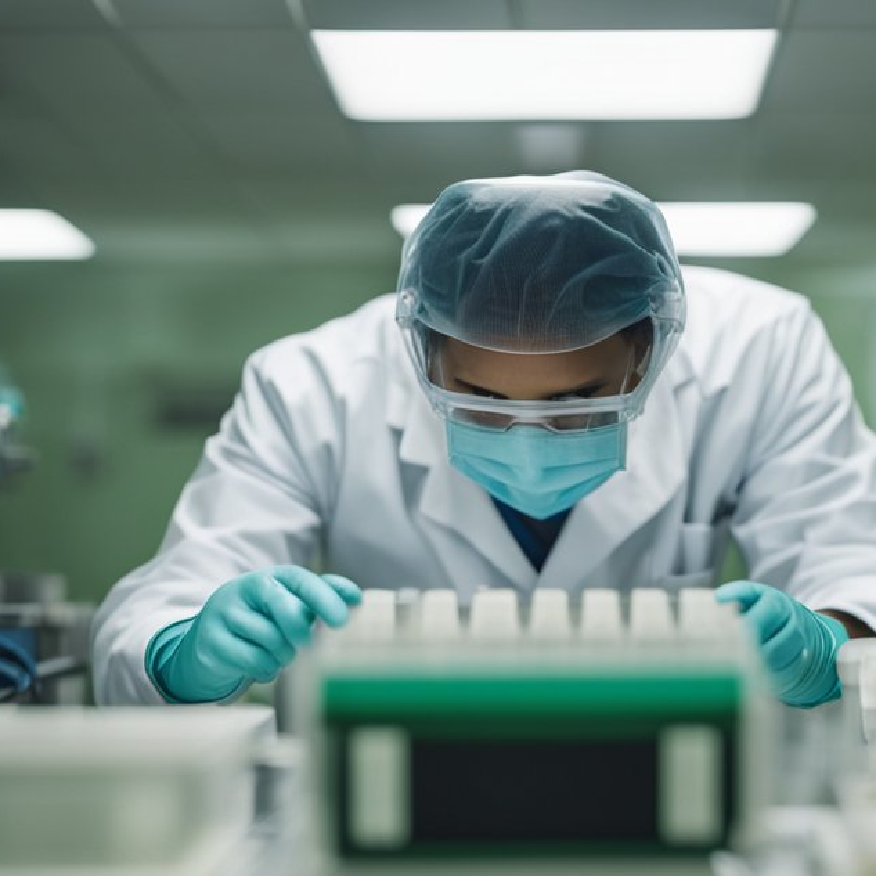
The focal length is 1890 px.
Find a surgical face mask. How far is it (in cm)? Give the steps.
Pixel: (537, 464)
Endpoints: (451, 458), (623, 467)
Apparent span = √((623 − 451)² + (467 − 458)²) = 172 px
Actual span ≈ 14.1 cm
Distance from the camera = focal length × actual span / apparent span = 1890 × 14.1 / 172 = 154.9 cm
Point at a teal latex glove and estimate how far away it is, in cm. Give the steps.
Pixel: (245, 631)
Endpoints: (151, 681), (346, 580)
Apparent span = √((346 − 151)² + (681 − 580)²) = 220 px
Actual span ≈ 15.1 cm
Distance from the camera = focal length × actual span / apparent span = 1890 × 15.1 / 220 = 129.7 cm
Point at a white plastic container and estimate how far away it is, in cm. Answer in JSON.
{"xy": [50, 806], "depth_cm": 87.7}
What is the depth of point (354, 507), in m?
1.78
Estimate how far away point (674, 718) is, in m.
0.87
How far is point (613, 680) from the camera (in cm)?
86.8
